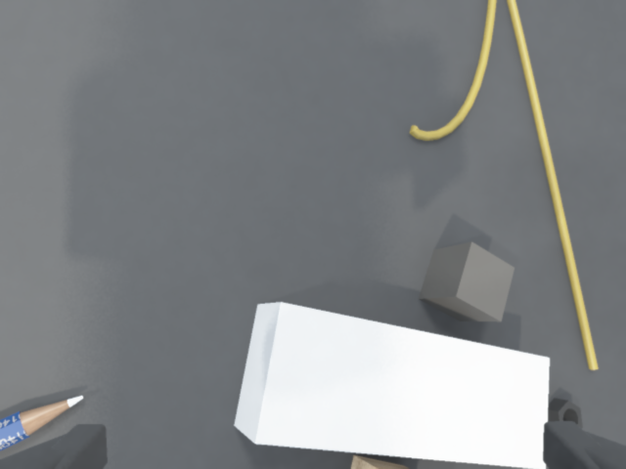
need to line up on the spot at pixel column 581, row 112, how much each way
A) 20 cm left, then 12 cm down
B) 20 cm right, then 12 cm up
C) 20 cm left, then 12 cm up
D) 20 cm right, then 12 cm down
B
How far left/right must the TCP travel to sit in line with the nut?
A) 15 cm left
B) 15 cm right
B
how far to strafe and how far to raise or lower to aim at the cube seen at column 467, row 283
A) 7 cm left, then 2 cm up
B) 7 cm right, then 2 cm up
B
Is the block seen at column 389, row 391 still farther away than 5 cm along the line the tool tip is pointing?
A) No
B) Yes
B
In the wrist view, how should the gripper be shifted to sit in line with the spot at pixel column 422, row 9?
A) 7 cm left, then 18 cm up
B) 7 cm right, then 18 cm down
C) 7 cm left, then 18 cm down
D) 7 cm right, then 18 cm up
D
